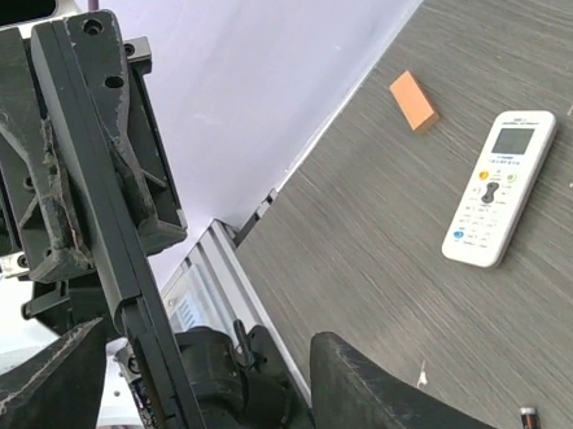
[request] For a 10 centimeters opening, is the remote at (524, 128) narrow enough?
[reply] Yes
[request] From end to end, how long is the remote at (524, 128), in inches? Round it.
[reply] 5 inches
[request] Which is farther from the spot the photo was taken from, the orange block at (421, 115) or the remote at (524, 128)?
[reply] The orange block
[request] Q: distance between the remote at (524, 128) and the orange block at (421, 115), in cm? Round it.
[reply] 12 centimeters
